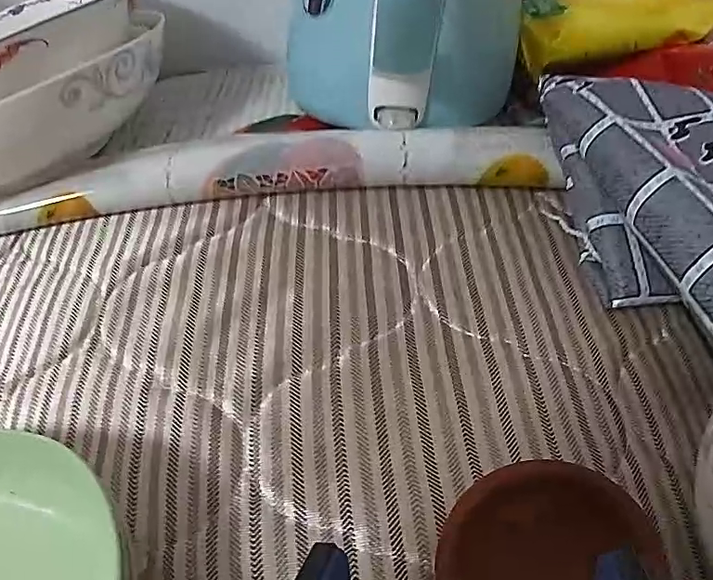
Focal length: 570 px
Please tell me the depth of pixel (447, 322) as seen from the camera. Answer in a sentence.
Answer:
The depth is 24.6cm.
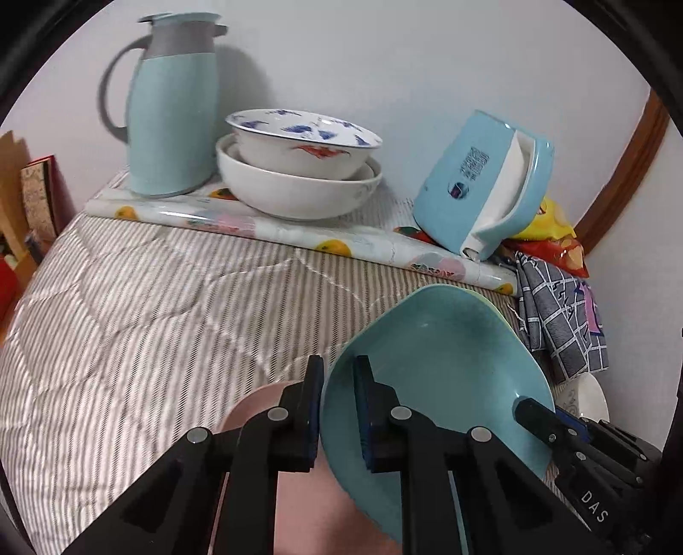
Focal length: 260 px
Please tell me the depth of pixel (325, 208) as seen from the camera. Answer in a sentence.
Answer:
The depth is 24.4cm.
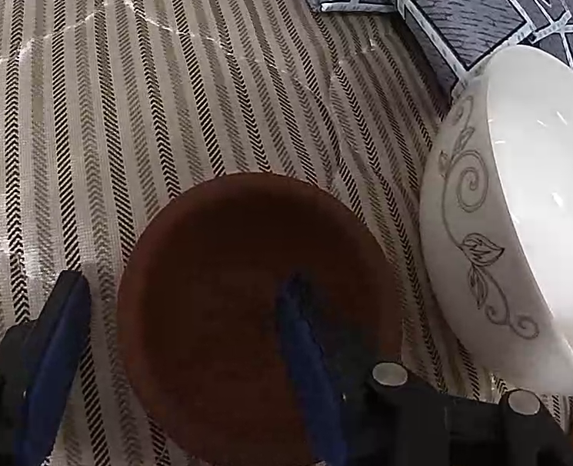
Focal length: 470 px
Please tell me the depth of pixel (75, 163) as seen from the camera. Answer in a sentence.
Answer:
The depth is 13.0cm.
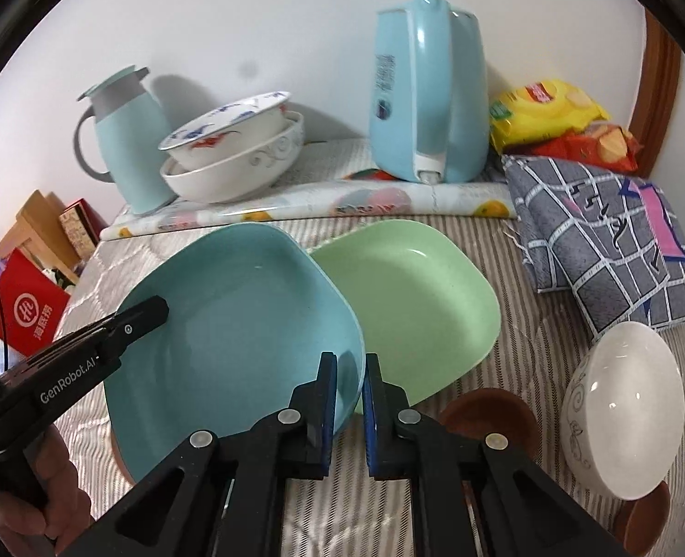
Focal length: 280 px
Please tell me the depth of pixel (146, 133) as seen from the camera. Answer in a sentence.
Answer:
The depth is 29.7cm.
